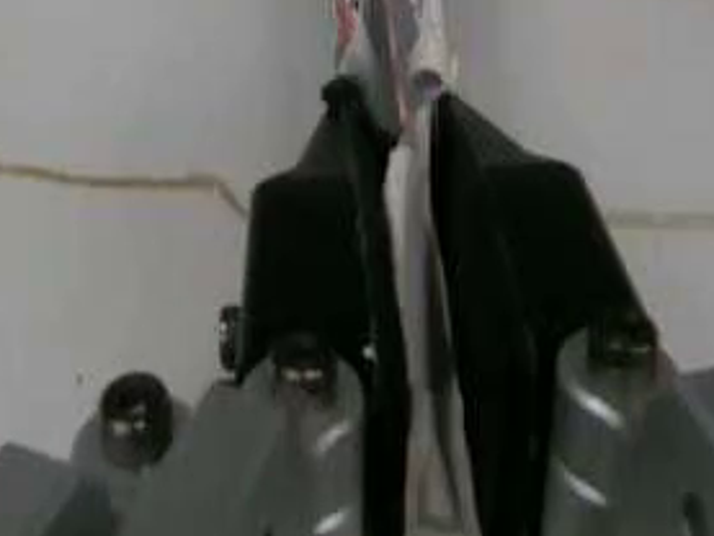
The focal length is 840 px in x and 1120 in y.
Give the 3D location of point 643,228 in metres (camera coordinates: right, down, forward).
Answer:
(0.048, -0.006, 0.146)

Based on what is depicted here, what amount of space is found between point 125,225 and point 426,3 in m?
0.062

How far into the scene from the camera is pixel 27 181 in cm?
15.4

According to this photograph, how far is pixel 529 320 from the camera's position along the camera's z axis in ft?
0.311

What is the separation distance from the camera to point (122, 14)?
0.564 feet

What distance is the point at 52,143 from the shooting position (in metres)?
0.158

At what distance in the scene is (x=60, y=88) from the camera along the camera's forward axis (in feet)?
0.538

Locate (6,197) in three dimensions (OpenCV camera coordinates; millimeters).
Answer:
(-66, -10, 152)

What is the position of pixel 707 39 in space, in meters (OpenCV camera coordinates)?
(0.068, -0.034, 0.163)

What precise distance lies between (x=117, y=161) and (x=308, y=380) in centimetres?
8.1

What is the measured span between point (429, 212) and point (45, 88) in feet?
0.286

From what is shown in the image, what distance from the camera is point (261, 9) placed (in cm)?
17.2

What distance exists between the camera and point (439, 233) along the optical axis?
122 millimetres

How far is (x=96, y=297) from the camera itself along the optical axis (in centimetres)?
14.3

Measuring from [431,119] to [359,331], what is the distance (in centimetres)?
3.9

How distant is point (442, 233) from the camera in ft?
0.400
